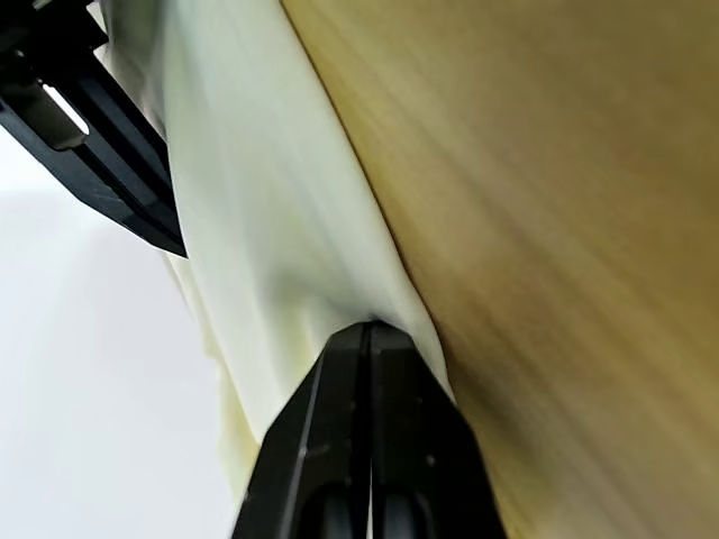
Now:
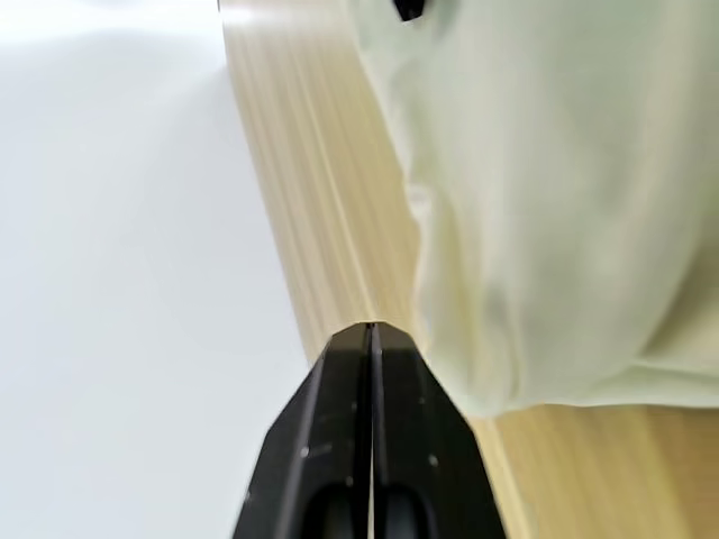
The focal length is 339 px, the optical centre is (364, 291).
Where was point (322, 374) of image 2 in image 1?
on the gripper
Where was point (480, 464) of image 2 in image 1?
on the gripper
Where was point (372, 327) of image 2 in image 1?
on the gripper
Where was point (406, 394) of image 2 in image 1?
on the gripper
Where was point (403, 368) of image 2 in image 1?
on the gripper
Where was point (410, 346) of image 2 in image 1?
on the gripper
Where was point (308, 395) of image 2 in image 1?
on the gripper
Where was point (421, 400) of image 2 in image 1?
on the gripper
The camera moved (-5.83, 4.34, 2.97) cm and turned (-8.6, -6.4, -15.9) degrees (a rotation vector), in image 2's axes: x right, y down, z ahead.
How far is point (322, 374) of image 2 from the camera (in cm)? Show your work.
Match in image 1: it moves with the camera, so can't triangulate
Depth by eye: about 7.0 cm
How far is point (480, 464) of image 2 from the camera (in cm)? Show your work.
Match in image 1: it moves with the camera, so can't triangulate
Depth by eye: about 5.6 cm
